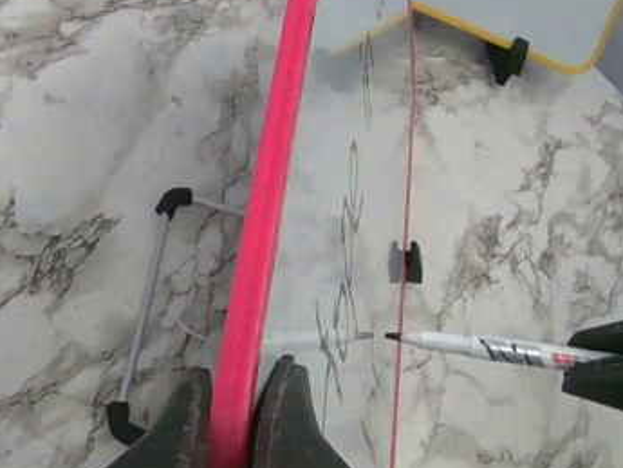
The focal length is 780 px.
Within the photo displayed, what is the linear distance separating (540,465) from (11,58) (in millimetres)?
408

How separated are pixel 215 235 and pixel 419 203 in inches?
7.02

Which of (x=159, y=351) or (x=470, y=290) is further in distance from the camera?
(x=470, y=290)

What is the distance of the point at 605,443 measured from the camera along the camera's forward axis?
0.540m

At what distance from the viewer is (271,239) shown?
136mm

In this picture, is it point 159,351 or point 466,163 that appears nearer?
point 159,351

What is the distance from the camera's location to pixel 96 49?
0.478 m

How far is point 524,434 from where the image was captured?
0.505 m

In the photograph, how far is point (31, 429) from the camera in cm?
34.6

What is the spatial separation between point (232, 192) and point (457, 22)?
0.289 m

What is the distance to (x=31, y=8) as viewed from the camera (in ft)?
1.540

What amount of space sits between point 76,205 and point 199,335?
9.6 centimetres

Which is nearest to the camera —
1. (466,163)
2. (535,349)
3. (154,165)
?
(535,349)

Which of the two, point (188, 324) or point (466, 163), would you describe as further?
point (466, 163)

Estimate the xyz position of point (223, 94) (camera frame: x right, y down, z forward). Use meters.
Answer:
(-0.059, -0.090, 0.515)

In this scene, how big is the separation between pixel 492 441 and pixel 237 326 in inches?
15.72

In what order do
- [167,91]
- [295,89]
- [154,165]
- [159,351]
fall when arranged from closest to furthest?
1. [295,89]
2. [159,351]
3. [154,165]
4. [167,91]

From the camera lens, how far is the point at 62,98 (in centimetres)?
44.8

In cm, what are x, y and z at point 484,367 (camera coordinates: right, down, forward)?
(11.4, 8.9, 51.8)

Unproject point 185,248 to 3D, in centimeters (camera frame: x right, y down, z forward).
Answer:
(-7.2, 0.9, 43.8)

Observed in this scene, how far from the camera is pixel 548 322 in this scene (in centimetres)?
57.4

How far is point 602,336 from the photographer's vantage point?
0.323 m

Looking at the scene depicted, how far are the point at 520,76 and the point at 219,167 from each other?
1.189ft
